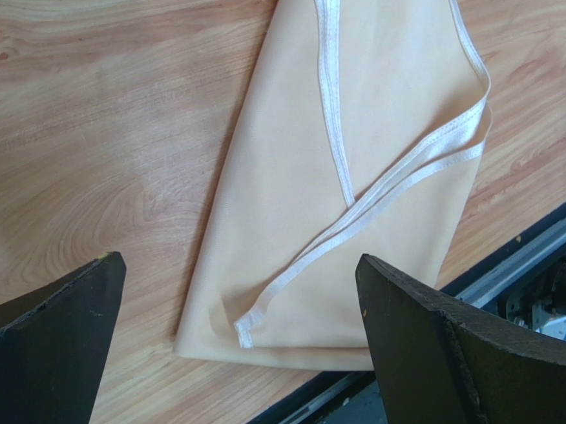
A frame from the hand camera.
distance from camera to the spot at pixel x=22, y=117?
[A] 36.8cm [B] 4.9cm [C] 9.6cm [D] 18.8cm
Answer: [D]
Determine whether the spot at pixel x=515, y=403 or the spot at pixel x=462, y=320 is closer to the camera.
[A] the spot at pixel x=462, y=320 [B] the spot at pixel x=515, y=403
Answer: [B]
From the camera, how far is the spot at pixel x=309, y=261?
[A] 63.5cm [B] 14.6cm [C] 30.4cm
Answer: [C]
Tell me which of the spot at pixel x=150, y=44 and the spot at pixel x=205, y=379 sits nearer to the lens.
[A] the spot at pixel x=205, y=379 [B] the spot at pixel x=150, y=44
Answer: [B]
